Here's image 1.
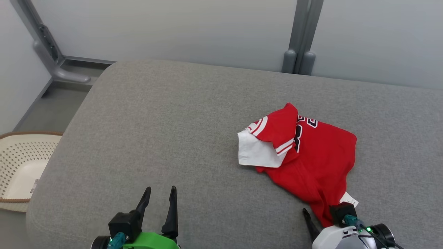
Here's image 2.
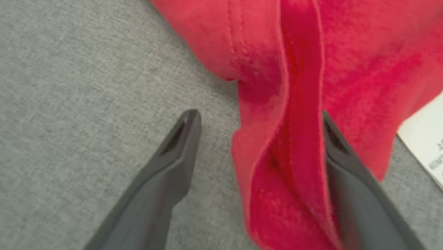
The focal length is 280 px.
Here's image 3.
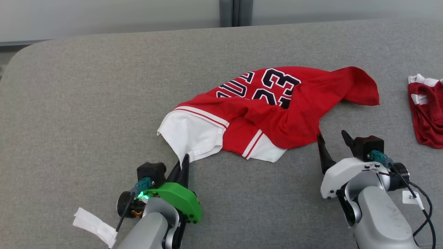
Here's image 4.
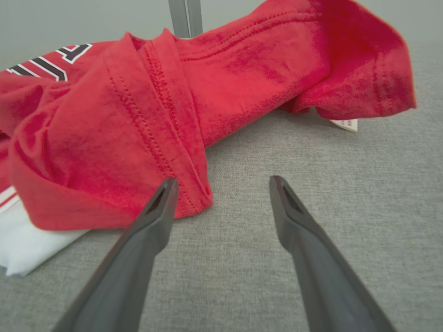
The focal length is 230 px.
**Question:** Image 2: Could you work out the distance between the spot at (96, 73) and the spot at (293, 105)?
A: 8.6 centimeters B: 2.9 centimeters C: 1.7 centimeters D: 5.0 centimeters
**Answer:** A: 8.6 centimeters

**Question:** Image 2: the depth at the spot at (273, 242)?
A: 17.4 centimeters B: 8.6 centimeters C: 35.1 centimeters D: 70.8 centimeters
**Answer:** B: 8.6 centimeters

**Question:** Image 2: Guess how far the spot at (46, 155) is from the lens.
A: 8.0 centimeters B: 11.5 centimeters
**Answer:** B: 11.5 centimeters

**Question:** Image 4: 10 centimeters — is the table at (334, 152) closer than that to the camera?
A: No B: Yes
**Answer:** A: No

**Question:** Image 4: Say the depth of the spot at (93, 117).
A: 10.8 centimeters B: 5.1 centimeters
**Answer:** A: 10.8 centimeters

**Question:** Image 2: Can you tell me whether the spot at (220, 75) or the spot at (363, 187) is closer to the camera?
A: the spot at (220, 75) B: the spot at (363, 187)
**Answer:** B: the spot at (363, 187)

